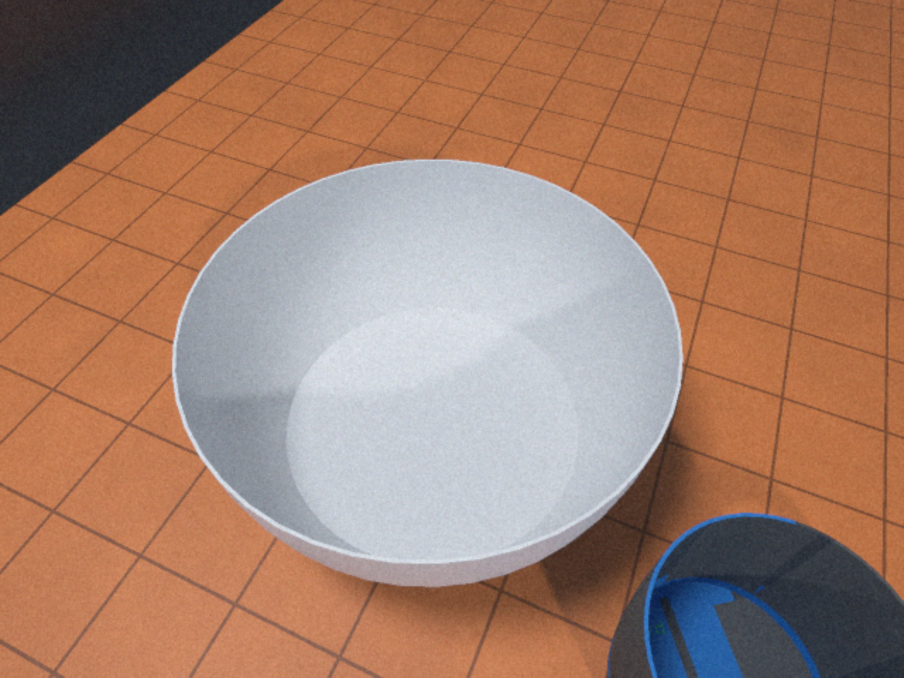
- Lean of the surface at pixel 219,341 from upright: 10°
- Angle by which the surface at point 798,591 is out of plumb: 3°
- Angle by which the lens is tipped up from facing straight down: 37°
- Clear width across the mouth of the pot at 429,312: 17.8cm
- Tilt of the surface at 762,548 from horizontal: 89°
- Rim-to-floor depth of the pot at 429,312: 7.6cm
